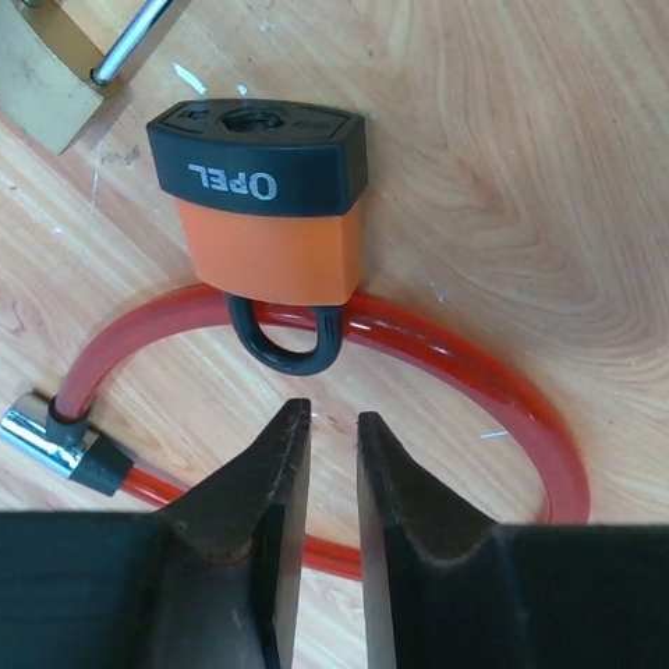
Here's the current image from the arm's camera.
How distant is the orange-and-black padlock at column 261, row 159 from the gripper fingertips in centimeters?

6 centimetres.

